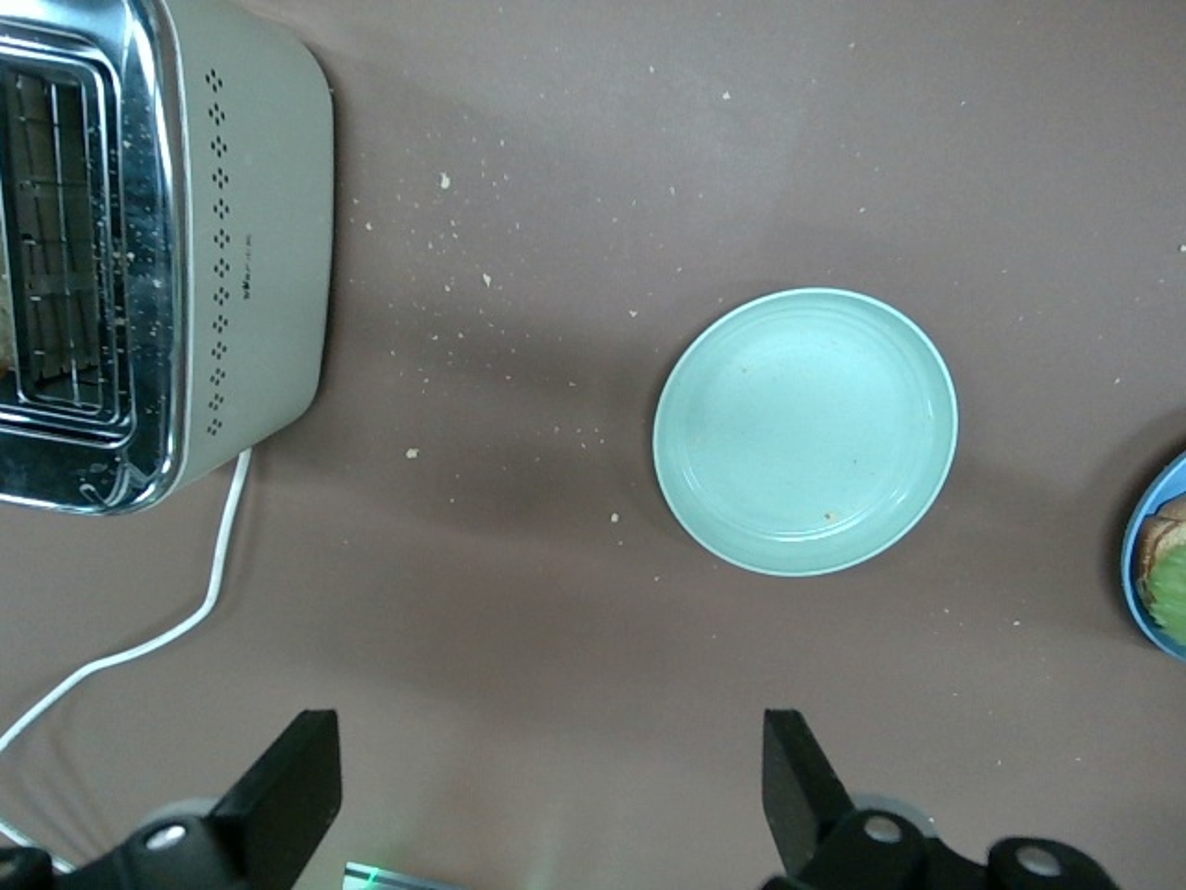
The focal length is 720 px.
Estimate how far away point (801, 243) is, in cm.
45.6
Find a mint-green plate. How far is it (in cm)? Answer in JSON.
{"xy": [808, 418], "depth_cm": 48.6}
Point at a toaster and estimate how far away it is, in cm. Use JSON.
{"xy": [167, 125], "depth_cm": 28.3}
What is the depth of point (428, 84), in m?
0.435
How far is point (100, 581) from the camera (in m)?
0.554
